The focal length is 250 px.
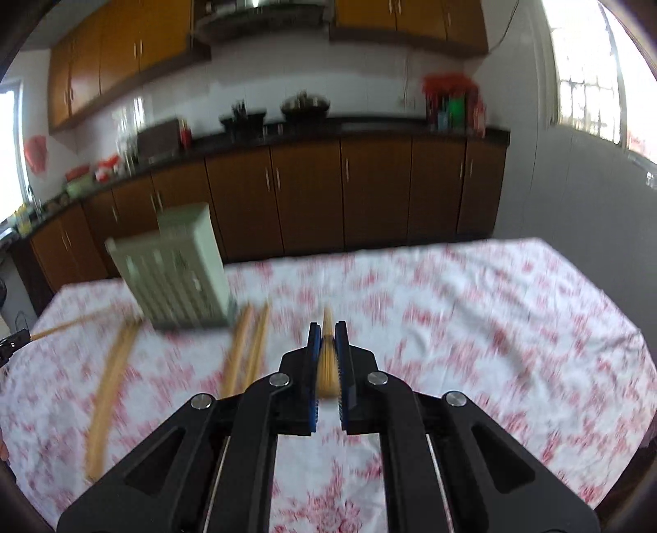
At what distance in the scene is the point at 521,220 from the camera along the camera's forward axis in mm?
1300

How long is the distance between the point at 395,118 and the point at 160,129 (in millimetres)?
1819

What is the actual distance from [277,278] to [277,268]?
26mm

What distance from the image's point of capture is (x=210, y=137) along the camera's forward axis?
1571 mm

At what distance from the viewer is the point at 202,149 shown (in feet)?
4.153

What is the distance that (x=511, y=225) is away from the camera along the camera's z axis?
141.8 cm

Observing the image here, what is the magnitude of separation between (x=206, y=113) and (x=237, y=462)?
2.067 m

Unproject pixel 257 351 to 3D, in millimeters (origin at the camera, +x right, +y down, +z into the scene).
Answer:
(-80, 96, 267)

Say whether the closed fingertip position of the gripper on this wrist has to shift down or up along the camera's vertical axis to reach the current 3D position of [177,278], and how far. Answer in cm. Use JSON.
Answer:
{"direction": "up", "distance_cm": 2.3}

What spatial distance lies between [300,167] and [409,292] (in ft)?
3.721

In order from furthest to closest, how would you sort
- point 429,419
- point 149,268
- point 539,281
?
point 539,281
point 149,268
point 429,419

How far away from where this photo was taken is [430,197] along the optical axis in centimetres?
144.1

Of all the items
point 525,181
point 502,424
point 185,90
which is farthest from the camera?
point 185,90

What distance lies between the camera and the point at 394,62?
1397 mm

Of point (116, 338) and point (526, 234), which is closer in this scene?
point (116, 338)

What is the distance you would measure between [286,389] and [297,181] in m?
1.360

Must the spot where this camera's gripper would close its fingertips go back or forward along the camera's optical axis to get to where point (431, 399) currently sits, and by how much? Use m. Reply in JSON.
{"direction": "back", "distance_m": 0.057}

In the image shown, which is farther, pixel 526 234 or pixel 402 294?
pixel 526 234

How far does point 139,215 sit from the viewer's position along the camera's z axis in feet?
4.211

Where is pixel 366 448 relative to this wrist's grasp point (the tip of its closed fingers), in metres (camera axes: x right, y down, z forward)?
(0.031, 0.116, 0.042)

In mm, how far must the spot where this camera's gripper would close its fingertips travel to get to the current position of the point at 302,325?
180

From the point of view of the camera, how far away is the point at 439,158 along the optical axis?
4.288ft

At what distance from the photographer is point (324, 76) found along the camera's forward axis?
4.742 ft

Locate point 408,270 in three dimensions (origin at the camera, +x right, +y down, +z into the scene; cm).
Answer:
(12.7, 0.6, 38.9)

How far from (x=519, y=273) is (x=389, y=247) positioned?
1268mm

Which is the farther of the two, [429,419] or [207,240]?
[207,240]

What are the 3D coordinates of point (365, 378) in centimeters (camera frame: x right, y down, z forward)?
(1.3, 3.9, 8.2)
